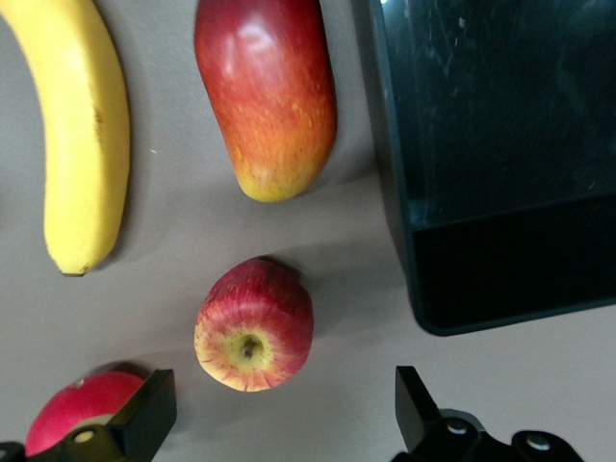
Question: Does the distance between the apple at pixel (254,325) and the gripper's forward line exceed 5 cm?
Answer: nope

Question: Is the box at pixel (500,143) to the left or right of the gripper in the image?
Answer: right

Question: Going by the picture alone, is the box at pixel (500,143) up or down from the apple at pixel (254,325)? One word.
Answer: up

